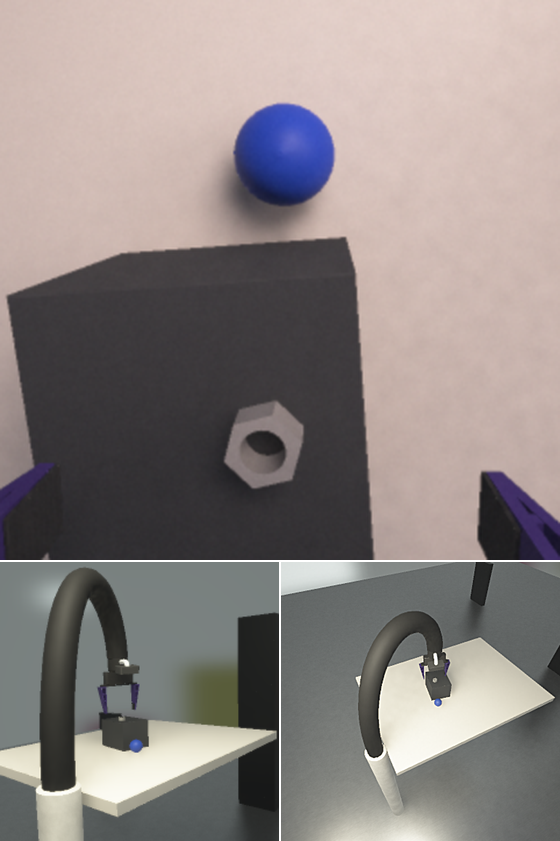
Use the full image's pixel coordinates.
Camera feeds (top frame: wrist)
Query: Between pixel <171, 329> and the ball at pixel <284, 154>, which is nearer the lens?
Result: The nearer one is pixel <171, 329>.
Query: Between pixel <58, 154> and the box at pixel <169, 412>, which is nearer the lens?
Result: The nearer one is the box at pixel <169, 412>.
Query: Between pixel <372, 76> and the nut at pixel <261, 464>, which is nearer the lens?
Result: The nearer one is the nut at pixel <261, 464>.
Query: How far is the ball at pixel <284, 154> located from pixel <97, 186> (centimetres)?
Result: roughly 9.5 cm
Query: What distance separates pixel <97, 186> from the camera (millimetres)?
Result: Depth: 243 mm.
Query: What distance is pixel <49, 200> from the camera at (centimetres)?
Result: Pixel <49, 200> sits about 24.7 cm away.
